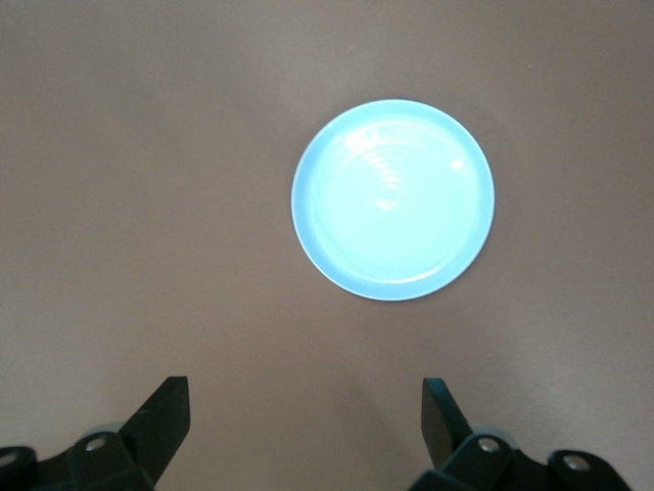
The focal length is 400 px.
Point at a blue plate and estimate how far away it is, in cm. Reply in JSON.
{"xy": [393, 199], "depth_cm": 38.0}
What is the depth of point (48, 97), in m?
0.45
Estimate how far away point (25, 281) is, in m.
0.46
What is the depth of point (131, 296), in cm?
43.9
